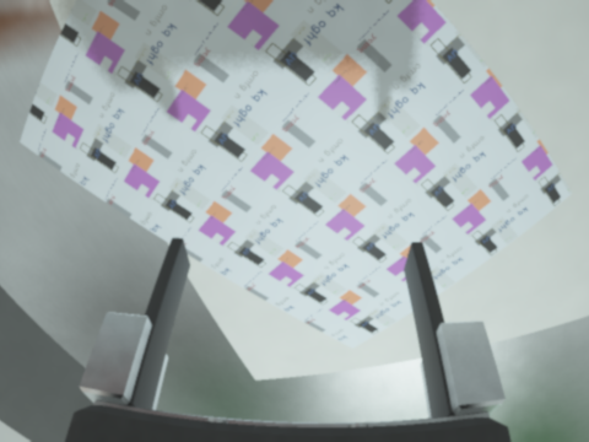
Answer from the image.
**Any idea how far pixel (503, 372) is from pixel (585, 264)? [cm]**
15.6 cm.

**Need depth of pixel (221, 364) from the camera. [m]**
0.334 m.

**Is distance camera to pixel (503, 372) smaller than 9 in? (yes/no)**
No.

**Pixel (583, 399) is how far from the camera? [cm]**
40.6 cm.

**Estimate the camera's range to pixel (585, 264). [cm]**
24.6 cm.

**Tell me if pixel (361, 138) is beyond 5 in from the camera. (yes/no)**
Yes.

